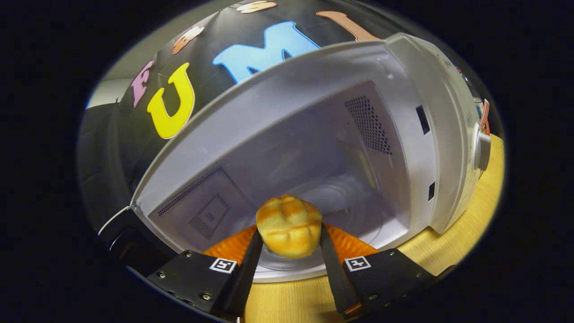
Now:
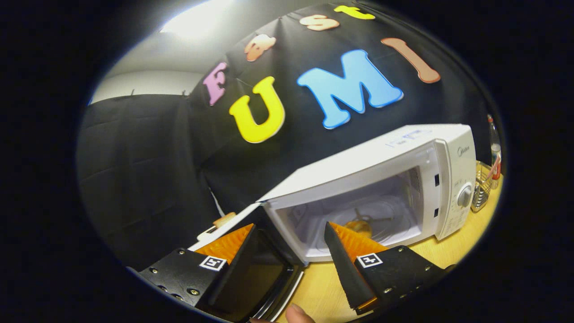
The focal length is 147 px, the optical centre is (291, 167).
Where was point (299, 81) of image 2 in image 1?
[215, 61]
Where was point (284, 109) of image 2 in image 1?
[194, 93]
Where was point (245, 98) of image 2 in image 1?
[161, 90]
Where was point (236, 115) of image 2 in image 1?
[152, 111]
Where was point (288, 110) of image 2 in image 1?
[200, 93]
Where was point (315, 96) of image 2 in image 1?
[230, 72]
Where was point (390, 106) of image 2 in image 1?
hidden
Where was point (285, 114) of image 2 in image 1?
[196, 98]
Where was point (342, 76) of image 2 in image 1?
[262, 47]
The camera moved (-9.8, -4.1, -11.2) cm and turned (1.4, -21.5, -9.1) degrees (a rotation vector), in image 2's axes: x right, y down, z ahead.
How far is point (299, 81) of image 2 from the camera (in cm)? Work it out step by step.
Same point in image 1: (215, 61)
Lens distortion: too large to triangulate
Depth by eye ~ 49.9 cm
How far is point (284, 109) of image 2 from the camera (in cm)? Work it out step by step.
Same point in image 1: (194, 93)
Lens distortion: too large to triangulate
Depth by eye ~ 56.4 cm
